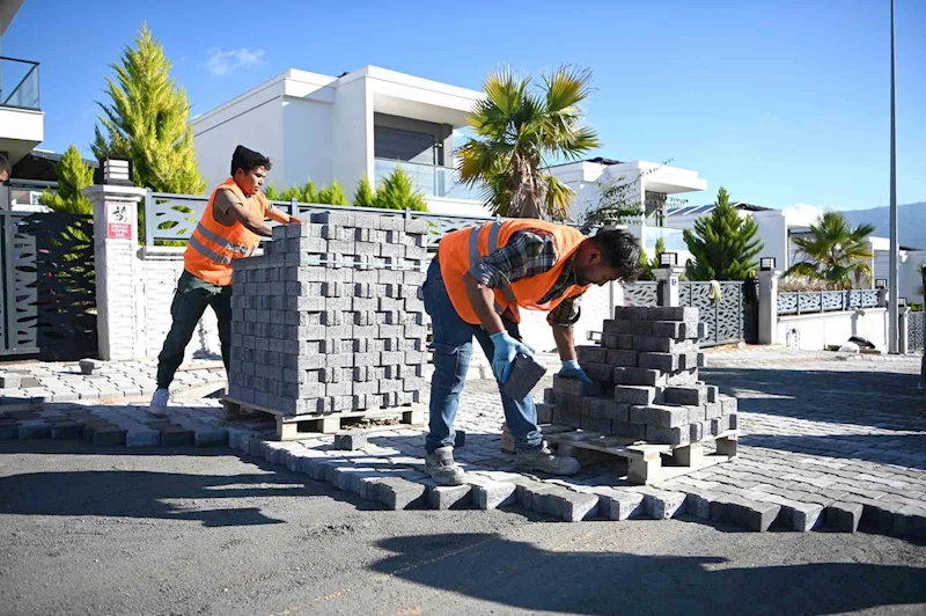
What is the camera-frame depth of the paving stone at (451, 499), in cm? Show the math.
Opposite edges: (426, 498), (470, 496)
Physical size across the line of sight ≈ 25.9 cm
Size in pixels = √((470 − 426)² + (498 − 496)²) = 44 px
Focal length ≈ 740 px
Depth = focal length × physical size / size in pixels = 740 × 25.9 / 44 = 435.6 cm
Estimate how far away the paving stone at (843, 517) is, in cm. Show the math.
Opposite edges: (824, 516), (861, 516)
Physical size across the line of sight ≈ 20.0 cm
Size in pixels = 861 − 824 = 37 px
Depth = focal length × physical size / size in pixels = 740 × 20.0 / 37 = 400.0 cm
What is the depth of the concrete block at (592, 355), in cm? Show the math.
Opposite edges: (577, 354), (606, 354)
Physical size across the line of sight ≈ 20.4 cm
Size in pixels = 606 − 577 = 29 px
Depth = focal length × physical size / size in pixels = 740 × 20.4 / 29 = 520.6 cm
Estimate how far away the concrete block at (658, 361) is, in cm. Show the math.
Opposite edges: (638, 359), (678, 363)
Physical size across the line of sight ≈ 26.3 cm
Size in pixels = √((678 − 638)² + (363 − 359)²) = 40 px
Depth = focal length × physical size / size in pixels = 740 × 26.3 / 40 = 486.6 cm
